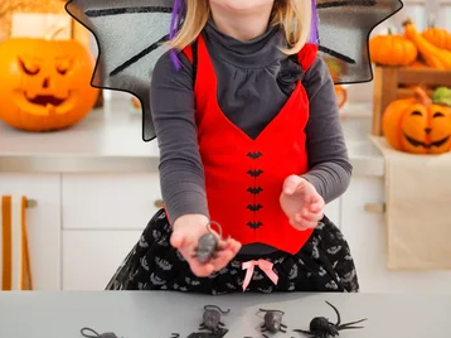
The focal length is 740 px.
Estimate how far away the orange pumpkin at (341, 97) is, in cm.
192.7
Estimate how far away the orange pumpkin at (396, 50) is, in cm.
170.2
